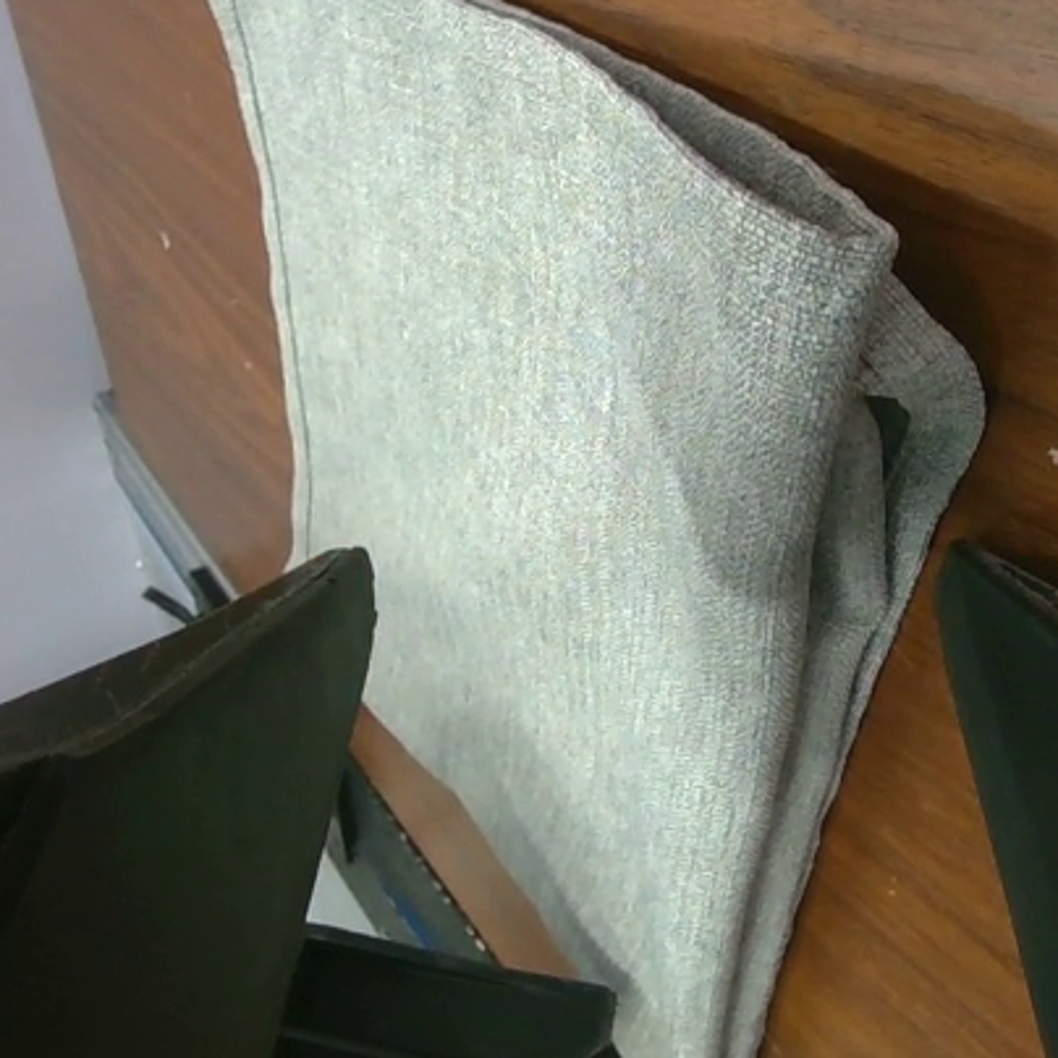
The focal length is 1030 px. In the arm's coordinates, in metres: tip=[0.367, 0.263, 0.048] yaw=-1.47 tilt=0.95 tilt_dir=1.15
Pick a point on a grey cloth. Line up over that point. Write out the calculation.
Grey cloth: at (598, 339)
Going straight down, the gripper lands at: (723, 537)
Offset right in the image: about -0.050 m
Offset up in the image: about 0.015 m
Image right, in the arm's axes = (cos(yaw), sin(yaw)) = (cos(-1.47), sin(-1.47)) = (0.101, -0.995)
Image up, in the arm's axes = (-sin(yaw), cos(yaw)) = (0.995, 0.101)
Move = offset right * image right + offset up * image up = -0.050 * (0.101, -0.995) + 0.015 * (0.995, 0.101) = (0.010, 0.051) m
Goal = tip + move = (0.367, 0.263) + (0.010, 0.051) = (0.377, 0.314) m
Length of the move = sqrt(0.010^2 + 0.051^2) = 0.052 m
Already lined up (within 0.02 m)? 0.052 >= 0.02, so no
